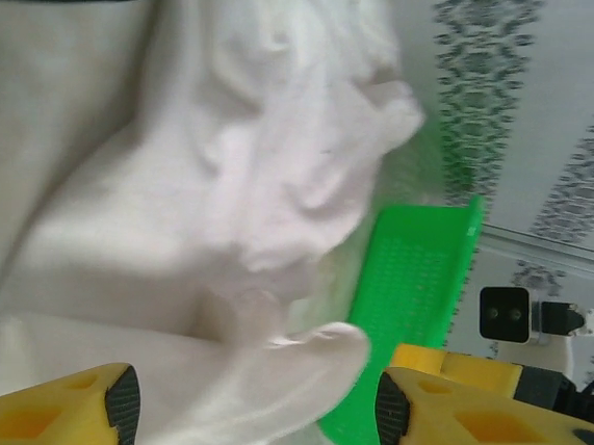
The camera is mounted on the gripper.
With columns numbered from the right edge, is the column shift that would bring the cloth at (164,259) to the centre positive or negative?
negative
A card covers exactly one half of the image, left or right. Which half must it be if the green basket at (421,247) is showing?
left
